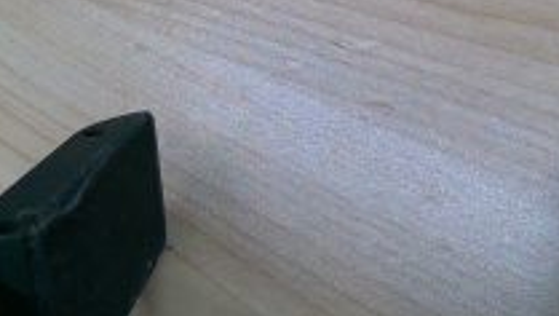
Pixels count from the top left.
* **the spot at (x=445, y=277) depth:** 96 mm.
* **the spot at (x=127, y=127) z-depth:** 85 mm.
* **depth at the spot at (x=44, y=314):** 65 mm.
* **range to the spot at (x=60, y=84):** 120 mm.
* **the spot at (x=308, y=127) depth:** 111 mm.
* **the spot at (x=228, y=116) camera distance:** 113 mm.
